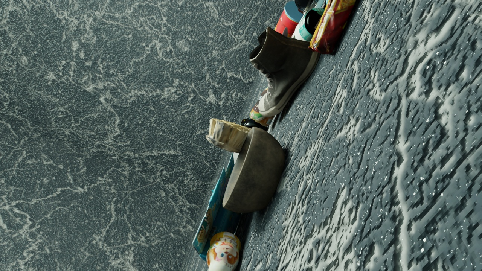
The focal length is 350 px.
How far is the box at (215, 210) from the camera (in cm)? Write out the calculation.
Edges: (233, 158), (198, 253)
True span ≈ 22.7 cm
Span in pixels = √((233 - 198)² + (253 - 158)²) = 101 px
Depth = focal length × true span / span in pixels = 350 × 22.7 / 101 = 78.7 cm
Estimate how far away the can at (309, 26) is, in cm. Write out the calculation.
Edges: (316, 7), (302, 40)
True span ≈ 7.3 cm
Span in pixels = √((316 - 302)² + (40 - 7)²) = 36 px
Depth = focal length × true span / span in pixels = 350 × 7.3 / 36 = 71.0 cm
